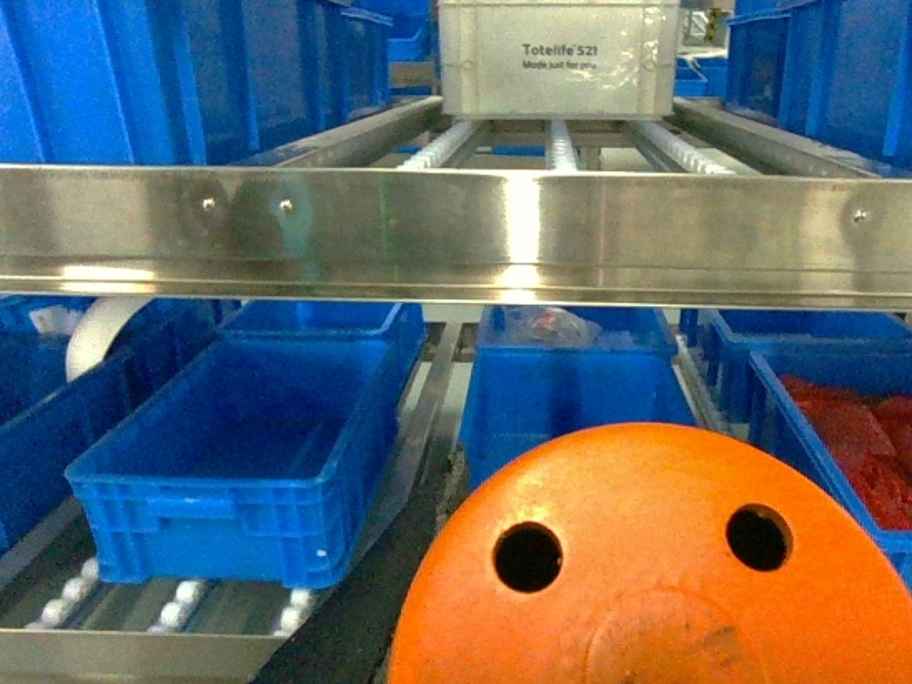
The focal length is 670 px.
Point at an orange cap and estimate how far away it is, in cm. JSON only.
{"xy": [663, 593], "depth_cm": 7.0}
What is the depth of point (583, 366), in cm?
113.9
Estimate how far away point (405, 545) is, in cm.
8.3
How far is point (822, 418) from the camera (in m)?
1.081
